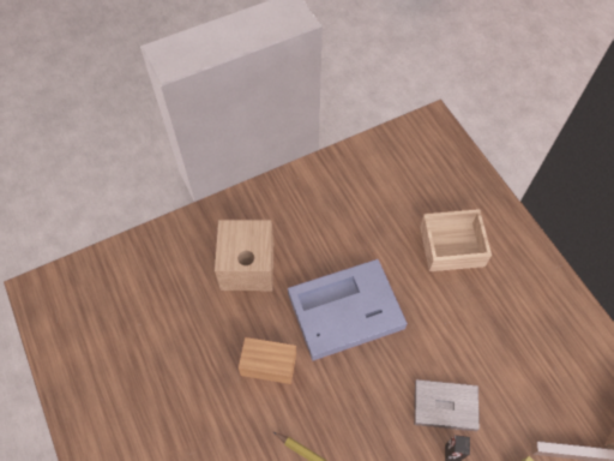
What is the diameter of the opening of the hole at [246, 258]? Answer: About 19 mm.
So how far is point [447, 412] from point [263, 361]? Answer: About 203 mm.
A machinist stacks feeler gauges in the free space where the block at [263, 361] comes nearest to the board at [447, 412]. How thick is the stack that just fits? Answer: About 134 mm.
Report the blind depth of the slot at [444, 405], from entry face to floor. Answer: About 6 mm.
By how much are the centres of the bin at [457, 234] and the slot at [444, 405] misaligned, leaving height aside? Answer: About 198 mm.
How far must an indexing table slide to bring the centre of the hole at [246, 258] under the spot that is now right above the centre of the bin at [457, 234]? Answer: About 249 mm.
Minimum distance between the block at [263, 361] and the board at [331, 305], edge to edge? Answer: About 14 mm.
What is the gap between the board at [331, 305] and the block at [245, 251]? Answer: About 19 mm.
